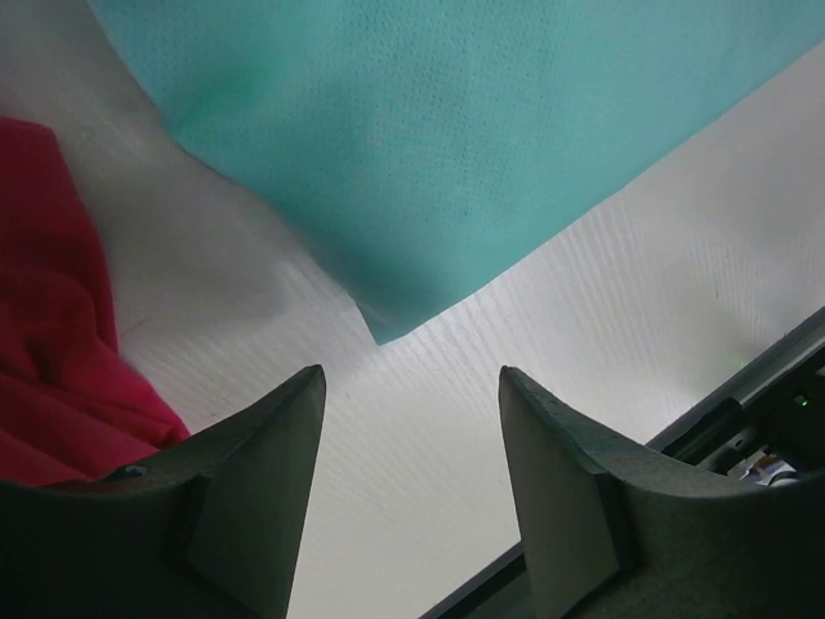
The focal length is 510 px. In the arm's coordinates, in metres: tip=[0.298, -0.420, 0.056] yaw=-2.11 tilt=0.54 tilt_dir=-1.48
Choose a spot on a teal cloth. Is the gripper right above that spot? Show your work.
Teal cloth: at (428, 138)
Going straight down, the gripper lands at: (388, 345)
Offset right in the image: about 0.005 m
Offset up in the image: about 0.067 m
Image right, in the arm's axes = (cos(yaw), sin(yaw)) = (cos(-2.11), sin(-2.11)) = (-0.513, -0.858)
Image up, in the arm's axes = (-sin(yaw), cos(yaw)) = (0.858, -0.513)
Move = offset right * image right + offset up * image up = 0.005 * (-0.513, -0.858) + 0.067 * (0.858, -0.513) = (0.055, -0.039) m
New position = tip + move = (0.298, -0.420) + (0.055, -0.039) = (0.353, -0.459) m
Distance to move = sqrt(0.055^2 + (-0.039)^2) = 0.067 m
Lined up (within 0.02 m)? 0.067 >= 0.02, so no
